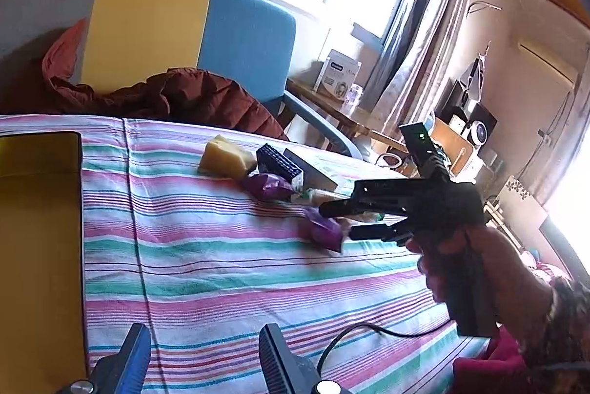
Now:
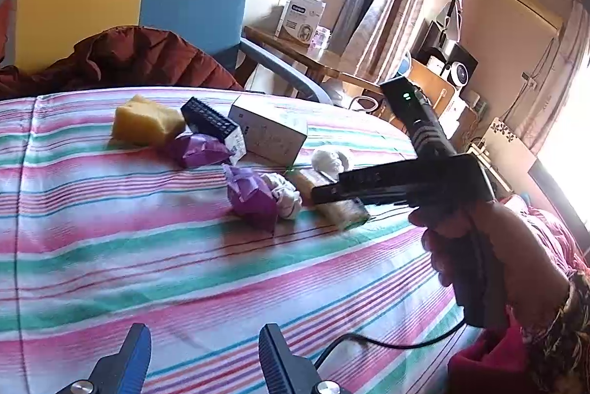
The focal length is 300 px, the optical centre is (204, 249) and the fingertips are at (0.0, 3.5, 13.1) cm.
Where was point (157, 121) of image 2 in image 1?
[240, 159]
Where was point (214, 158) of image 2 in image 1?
[283, 193]
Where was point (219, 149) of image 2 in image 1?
[287, 187]
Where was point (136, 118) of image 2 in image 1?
[223, 154]
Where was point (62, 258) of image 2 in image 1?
[175, 248]
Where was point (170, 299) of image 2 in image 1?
[260, 286]
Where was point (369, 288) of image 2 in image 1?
[392, 302]
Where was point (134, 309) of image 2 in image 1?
[236, 289]
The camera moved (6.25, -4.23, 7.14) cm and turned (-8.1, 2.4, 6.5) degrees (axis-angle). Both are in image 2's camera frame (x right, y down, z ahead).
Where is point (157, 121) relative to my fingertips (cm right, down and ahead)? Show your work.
In image 1: (240, 159)
Lens distortion: too large to triangulate
Depth by eye ≈ 28.4 cm
Right of the camera ≈ -4.8 cm
Down from the camera ≈ -13.1 cm
Offset = (right, down, depth) - fingertips = (-4.8, -13.1, 28.4) - (0.0, 3.5, 13.1) = (-4.8, -16.6, 15.3) cm
Between the fingers? no
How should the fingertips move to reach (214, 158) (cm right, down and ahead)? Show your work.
In image 1: (283, 193)
Lens distortion: too large to triangulate
Depth by eye ≈ 28.2 cm
Right of the camera ≈ 1.0 cm
Down from the camera ≈ -8.9 cm
Offset = (right, down, depth) - fingertips = (1.0, -8.9, 28.2) - (0.0, 3.5, 13.1) = (1.0, -12.4, 15.1) cm
Between the fingers? no
